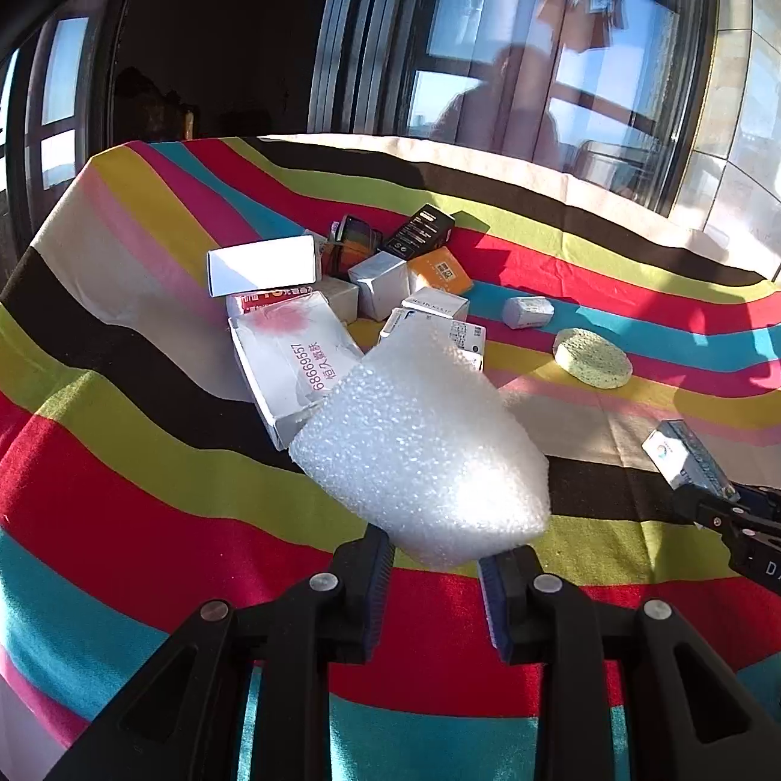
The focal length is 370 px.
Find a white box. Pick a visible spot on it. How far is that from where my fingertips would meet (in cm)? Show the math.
Where the fingertips would meet: at (432, 511), depth ≈ 13.1 cm
White box: at (379, 277), depth ≈ 28.4 cm
Ahead = object depth − fingertip depth = 28.4 − 13.1 = 15.3 cm
Right of the fingertips ≈ -4.3 cm
Down from the fingertips ≈ -14.6 cm
Total distance = √(ahead² + right² + down²) = √(15.3² + (-4.3)² + (-14.6)²) = 21.6 cm
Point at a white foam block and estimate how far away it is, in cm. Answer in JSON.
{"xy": [416, 443], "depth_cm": 8.3}
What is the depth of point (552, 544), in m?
0.180
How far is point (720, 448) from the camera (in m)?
0.265
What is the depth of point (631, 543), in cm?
18.5
